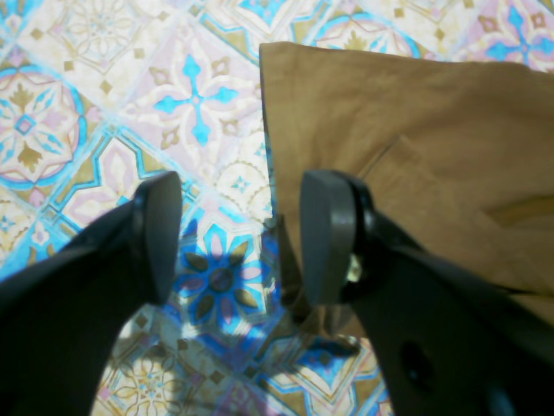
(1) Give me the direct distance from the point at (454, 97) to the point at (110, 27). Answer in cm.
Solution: 25.3 cm.
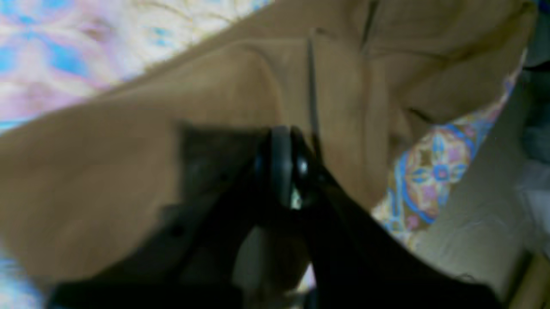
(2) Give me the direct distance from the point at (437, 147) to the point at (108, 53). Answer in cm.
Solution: 23.5 cm.
